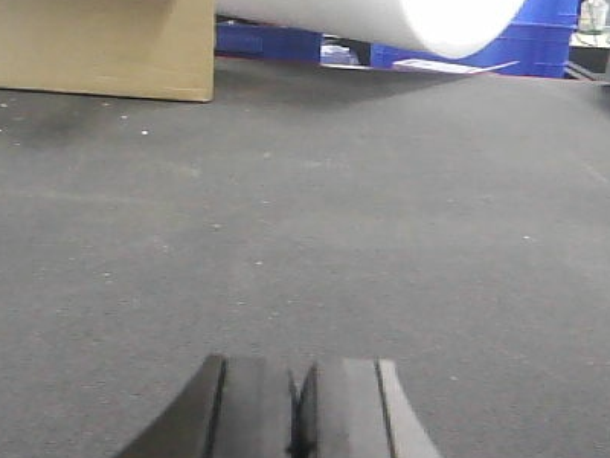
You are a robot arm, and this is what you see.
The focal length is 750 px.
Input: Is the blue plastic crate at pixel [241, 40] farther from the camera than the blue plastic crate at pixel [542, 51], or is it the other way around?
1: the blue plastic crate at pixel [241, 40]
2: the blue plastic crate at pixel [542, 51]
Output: 2
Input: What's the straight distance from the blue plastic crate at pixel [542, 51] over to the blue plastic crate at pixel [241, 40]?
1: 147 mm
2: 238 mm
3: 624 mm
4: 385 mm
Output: 3
